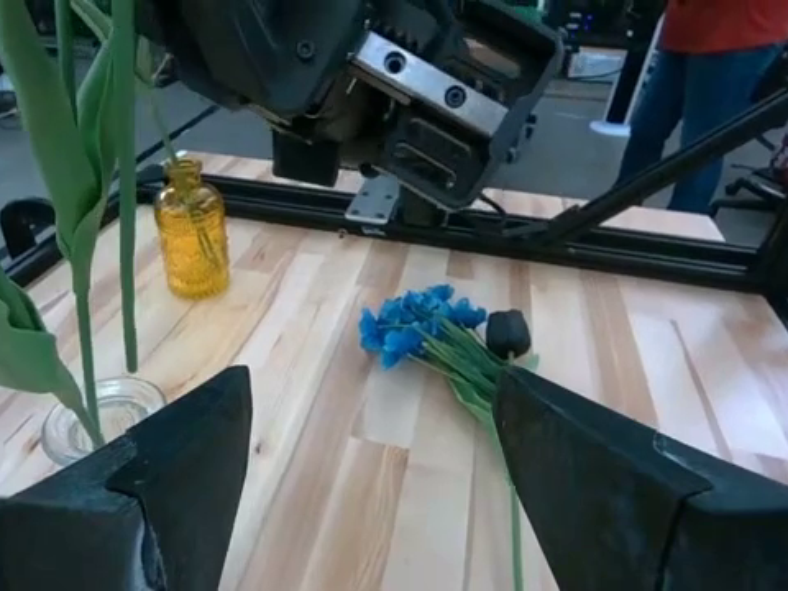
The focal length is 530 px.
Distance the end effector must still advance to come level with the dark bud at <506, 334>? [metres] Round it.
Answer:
0.30 m
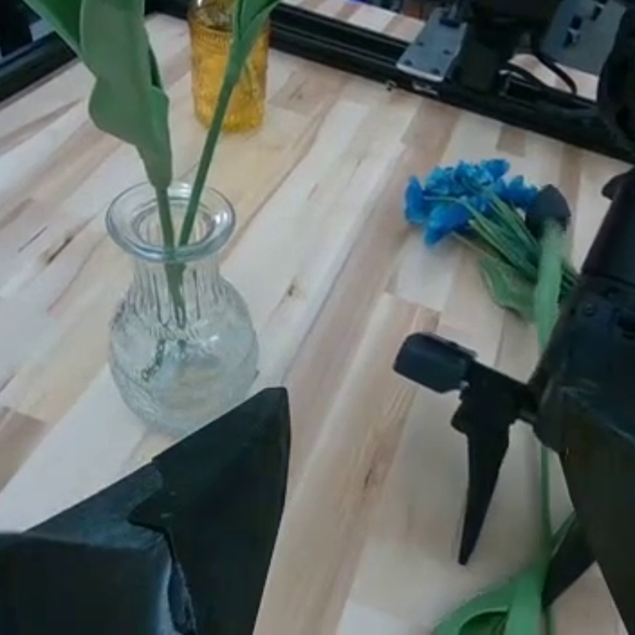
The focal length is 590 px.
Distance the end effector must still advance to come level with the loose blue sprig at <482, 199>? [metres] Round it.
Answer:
0.37 m
